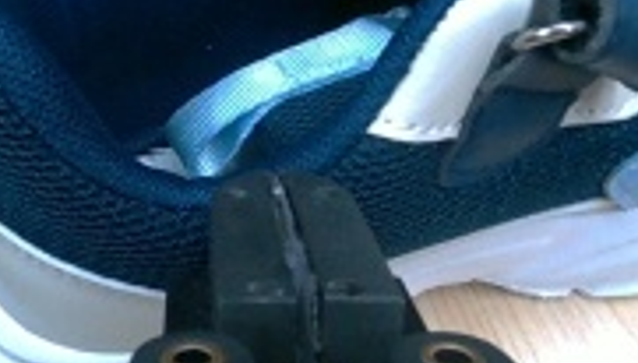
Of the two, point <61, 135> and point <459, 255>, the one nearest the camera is point <61, 135>.
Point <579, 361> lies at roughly 16.6 centimeters from the camera.
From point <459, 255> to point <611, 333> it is 4.0 centimeters.
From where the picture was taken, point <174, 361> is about 7.0 centimeters away.
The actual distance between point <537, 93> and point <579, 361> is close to 6.8 centimeters.
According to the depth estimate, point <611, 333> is 16.9 centimeters from the camera.
